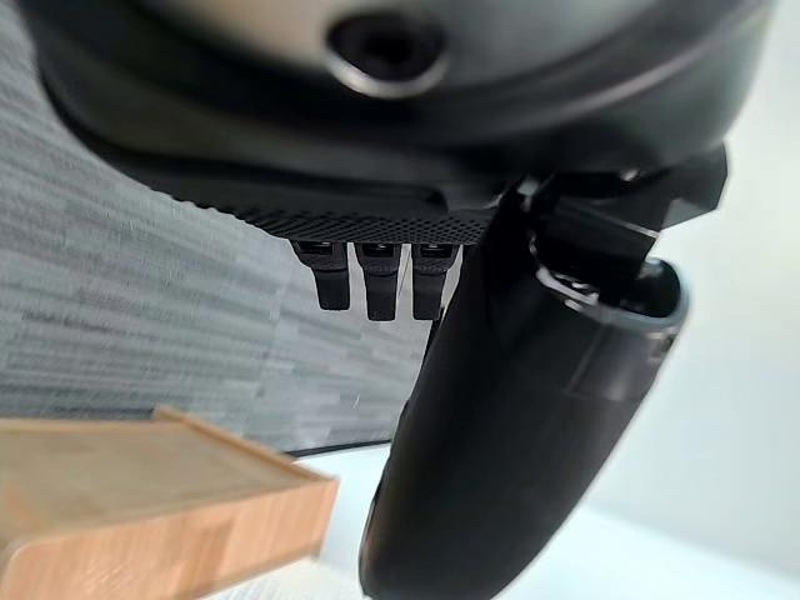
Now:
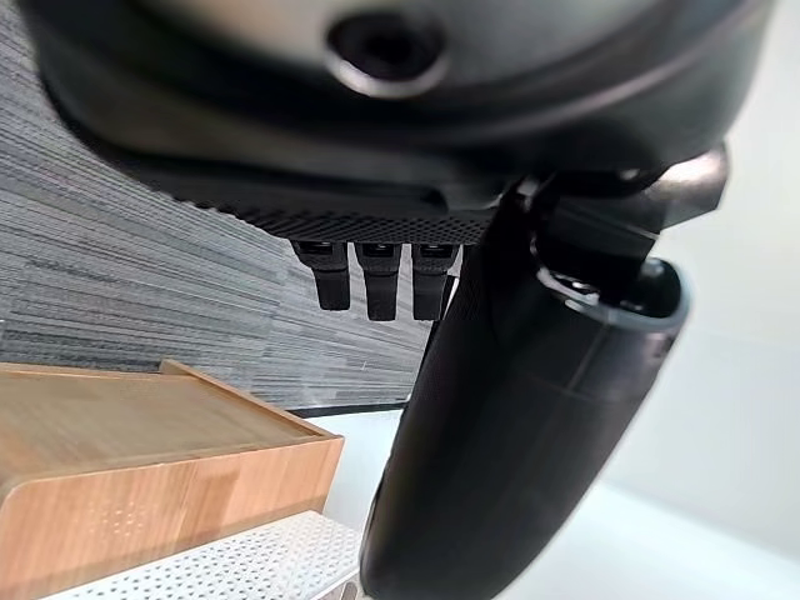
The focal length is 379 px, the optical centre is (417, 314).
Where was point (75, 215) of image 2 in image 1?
[72, 269]
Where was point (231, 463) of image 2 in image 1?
[227, 512]
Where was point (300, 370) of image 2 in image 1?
[293, 409]
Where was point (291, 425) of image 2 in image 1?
[286, 470]
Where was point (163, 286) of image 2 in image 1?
[157, 333]
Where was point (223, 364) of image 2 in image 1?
[216, 408]
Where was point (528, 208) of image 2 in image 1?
on the gripper
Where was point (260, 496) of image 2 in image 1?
[256, 545]
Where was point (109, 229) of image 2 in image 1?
[105, 280]
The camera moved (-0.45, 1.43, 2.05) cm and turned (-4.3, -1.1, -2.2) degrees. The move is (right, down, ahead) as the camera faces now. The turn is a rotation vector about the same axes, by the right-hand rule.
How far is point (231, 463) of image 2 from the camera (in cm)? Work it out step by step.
Match in image 1: (227, 512)
Lens distortion: small
Without the rotation = (227, 512) rotated by (4.3, 1.1, 2.2) degrees = (236, 469)
Disparity in y = 469 - 463 = 6 px, too small to triangulate
Depth by eye ≈ 38.7 cm
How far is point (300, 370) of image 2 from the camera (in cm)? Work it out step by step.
Match in image 1: (293, 409)
Lens distortion: small
Without the rotation = (293, 409) rotated by (4.3, 1.1, 2.2) degrees = (300, 374)
Disparity in y = 374 - 370 = 4 px, too small to triangulate
Depth by eye ≈ 109.7 cm
